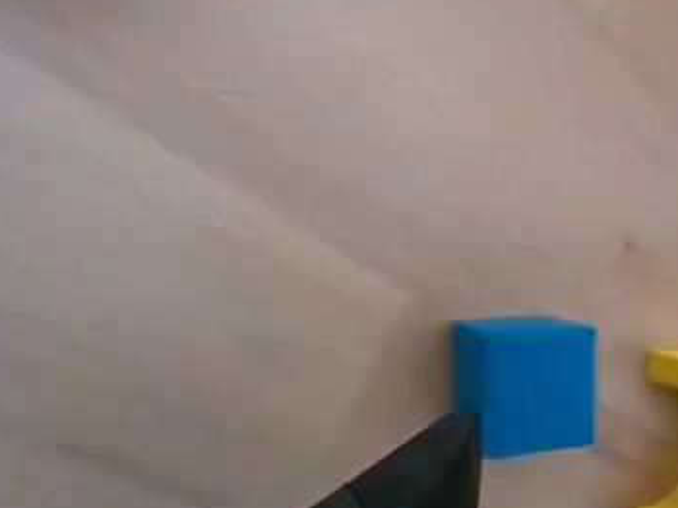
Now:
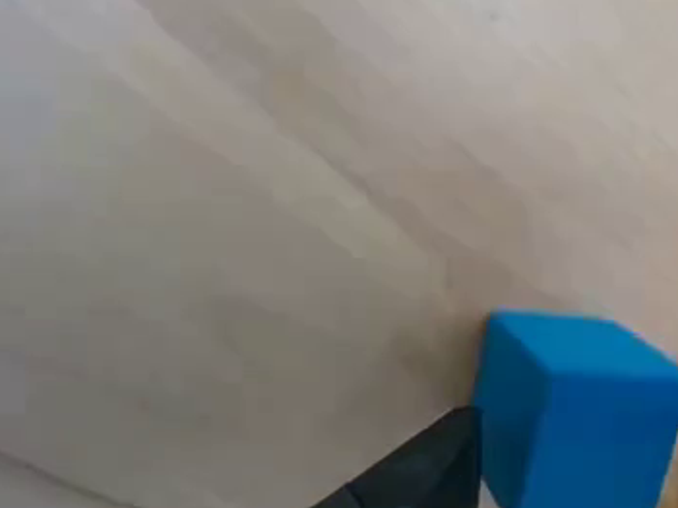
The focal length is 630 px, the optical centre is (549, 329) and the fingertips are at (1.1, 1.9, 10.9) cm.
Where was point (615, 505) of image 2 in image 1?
[564, 430]
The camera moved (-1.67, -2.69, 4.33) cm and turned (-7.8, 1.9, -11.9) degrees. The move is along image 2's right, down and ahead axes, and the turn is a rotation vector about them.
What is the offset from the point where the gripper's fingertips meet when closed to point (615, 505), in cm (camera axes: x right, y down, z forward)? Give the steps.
Match in image 1: (564, 430)
Lens distortion: small
Without the rotation = (564, 430) rotated by (7.8, -1.9, 11.9) degrees = (531, 343)
Disparity in y = 343 - 505 = -162 px
Pixels from centre = 343 - 329 = 14 px
Depth = (focal length * move down - pixels from centre * move ahead) / disparity = (630 * (-2.69) - 14 * 4.33) / (-162) = (-1694.7 - 60.62) / (-162) = -1755.32 / (-162) = 10.8 cm
Right of the camera = (x - centre x) * depth / focal length = (615 - 549) * 10.8 / 630 = 1.1 cm
Down from the camera = (y - centre y) * depth / focal length = (505 - 329) * 10.8 / 630 = 3.0 cm
Offset = (right, down, depth) - fingertips = (1.1, 3.0, 10.8) - (1.1, 1.9, 10.9) = (0.0, 1.1, -0.1) cm
Between the fingers? maybe
